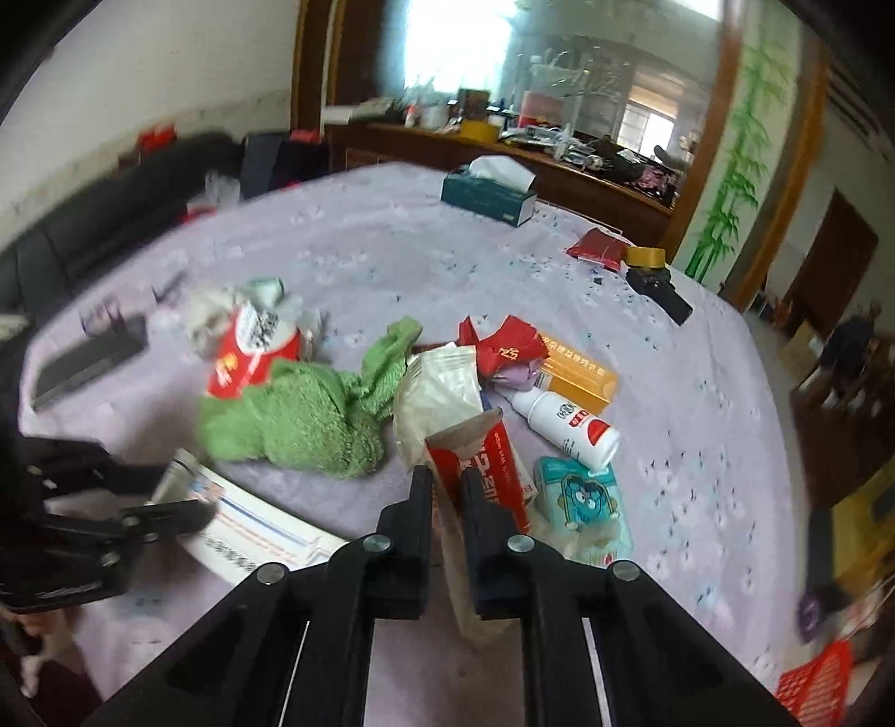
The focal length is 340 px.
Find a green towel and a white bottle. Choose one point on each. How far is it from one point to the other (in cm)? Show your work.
Green towel: pixel (315, 415), depth ≈ 15.1 cm
White bottle: pixel (585, 438), depth ≈ 19.2 cm
Difference across the image ≈ 14.6 cm
Depth difference = 19.2 − 15.1 = 4.1 cm
Distance = √(difference across the image² + depth difference²) = √(14.6² + 4.1²) = 15.2 cm
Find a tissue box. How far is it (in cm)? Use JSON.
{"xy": [486, 198], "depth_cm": 49.8}
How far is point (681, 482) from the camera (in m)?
0.218
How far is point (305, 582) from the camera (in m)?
0.066
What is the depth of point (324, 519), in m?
0.176
